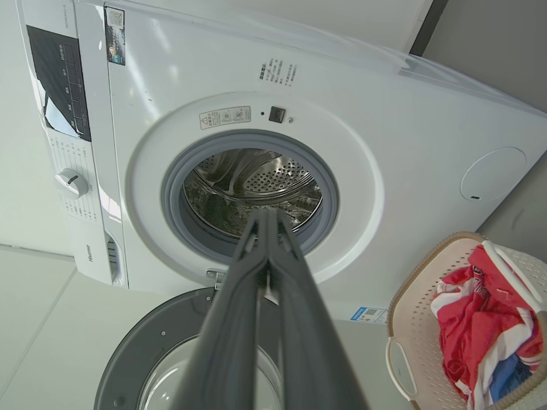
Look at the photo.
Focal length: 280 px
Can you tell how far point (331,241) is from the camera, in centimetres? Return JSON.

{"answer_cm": 60.9}

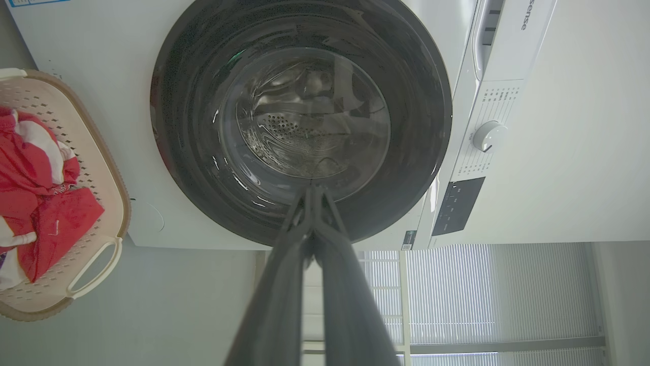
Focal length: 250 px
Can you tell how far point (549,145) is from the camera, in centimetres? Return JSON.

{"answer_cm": 48.4}

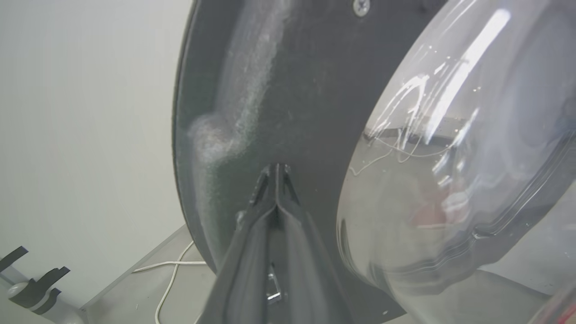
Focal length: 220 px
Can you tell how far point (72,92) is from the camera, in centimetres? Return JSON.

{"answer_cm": 37.1}

